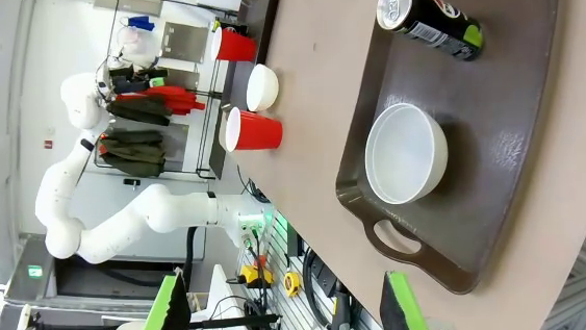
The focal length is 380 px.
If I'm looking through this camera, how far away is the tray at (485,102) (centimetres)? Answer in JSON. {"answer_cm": 35.4}
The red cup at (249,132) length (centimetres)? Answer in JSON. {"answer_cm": 12.7}
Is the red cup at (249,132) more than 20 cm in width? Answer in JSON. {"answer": false}
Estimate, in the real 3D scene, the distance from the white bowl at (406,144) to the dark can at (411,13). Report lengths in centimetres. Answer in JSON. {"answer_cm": 17.9}
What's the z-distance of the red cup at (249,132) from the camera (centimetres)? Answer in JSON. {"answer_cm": 78.9}
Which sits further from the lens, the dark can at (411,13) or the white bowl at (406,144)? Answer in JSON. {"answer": "white bowl"}
